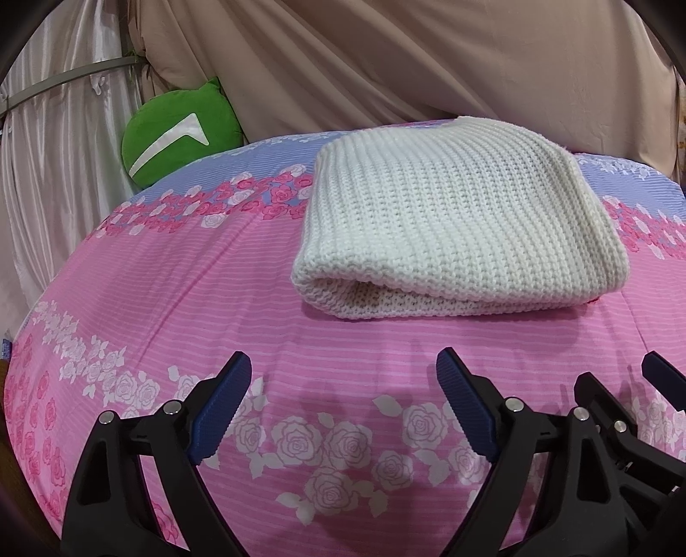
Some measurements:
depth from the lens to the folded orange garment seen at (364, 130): Not in frame
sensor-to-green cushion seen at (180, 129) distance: 475 millimetres
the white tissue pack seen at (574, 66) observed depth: No white tissue pack in this image
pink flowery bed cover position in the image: (172, 300)
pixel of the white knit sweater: (459, 214)
